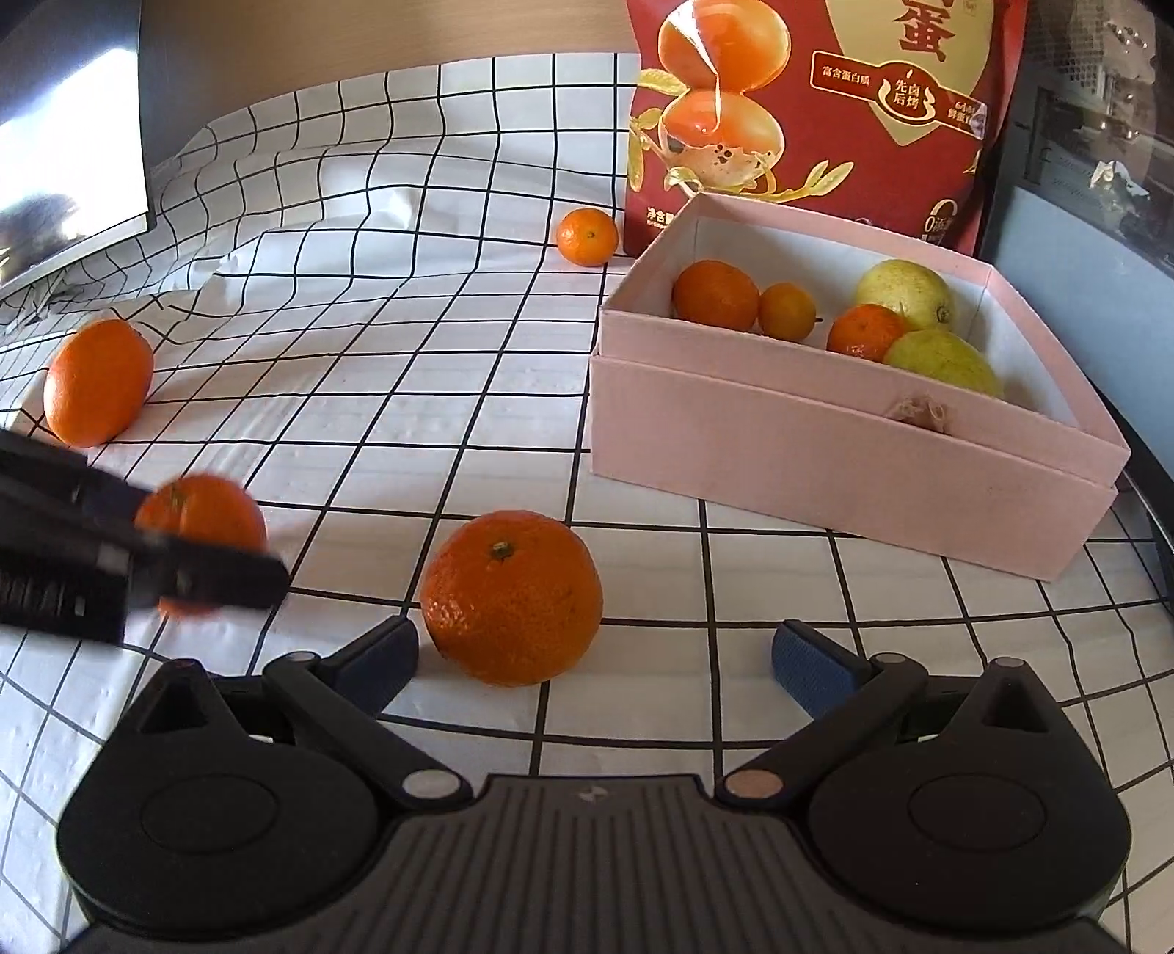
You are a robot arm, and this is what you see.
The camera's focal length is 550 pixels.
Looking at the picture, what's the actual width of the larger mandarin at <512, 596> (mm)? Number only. 46
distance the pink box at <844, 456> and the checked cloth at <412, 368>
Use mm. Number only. 215
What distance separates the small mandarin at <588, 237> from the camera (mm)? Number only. 350
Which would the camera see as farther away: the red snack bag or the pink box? red snack bag
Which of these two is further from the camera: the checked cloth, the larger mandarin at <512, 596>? checked cloth
